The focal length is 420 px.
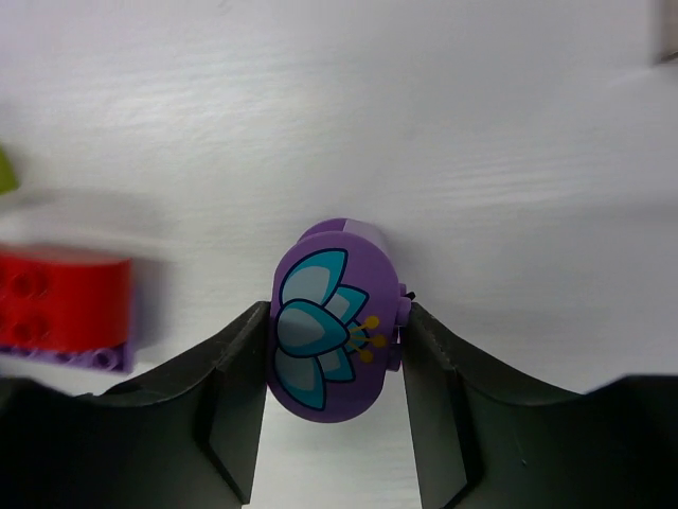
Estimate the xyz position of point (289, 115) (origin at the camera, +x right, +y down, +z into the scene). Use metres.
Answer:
(-0.017, -0.053, 0.160)

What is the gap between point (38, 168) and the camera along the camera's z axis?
0.557 feet

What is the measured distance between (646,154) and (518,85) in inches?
2.15

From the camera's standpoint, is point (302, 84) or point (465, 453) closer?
point (465, 453)

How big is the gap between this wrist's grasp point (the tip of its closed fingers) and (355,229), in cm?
3.0

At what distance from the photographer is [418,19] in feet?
0.498

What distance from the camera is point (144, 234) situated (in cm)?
17.1

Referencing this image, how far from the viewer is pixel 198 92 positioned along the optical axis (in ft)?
0.529

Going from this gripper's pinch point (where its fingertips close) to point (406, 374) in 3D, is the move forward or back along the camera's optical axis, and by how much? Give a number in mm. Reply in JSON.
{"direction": "back", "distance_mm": 23}

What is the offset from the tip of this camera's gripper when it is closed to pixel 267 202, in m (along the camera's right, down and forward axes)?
(-0.027, -0.041, 0.017)

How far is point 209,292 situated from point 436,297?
9.3cm

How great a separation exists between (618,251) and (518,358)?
0.186 ft

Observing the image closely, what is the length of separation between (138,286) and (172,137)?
0.209 ft

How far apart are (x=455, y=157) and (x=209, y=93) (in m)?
0.098

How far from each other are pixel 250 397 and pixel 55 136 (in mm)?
138

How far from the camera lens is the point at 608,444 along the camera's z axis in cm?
3.7

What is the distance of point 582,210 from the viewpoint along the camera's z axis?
0.159 m

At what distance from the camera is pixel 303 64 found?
0.515 feet

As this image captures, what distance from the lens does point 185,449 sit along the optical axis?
6.5 centimetres

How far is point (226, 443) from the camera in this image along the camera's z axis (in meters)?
0.086

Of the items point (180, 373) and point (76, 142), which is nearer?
point (180, 373)

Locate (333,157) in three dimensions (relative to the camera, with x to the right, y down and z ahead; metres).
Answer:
(-0.001, -0.037, 0.162)

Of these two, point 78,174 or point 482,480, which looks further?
point 78,174

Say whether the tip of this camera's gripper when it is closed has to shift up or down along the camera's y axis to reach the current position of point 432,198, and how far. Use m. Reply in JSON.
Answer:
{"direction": "up", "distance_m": 0.042}

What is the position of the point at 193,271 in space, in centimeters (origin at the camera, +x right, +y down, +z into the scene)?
(-5.9, 0.8, 17.3)
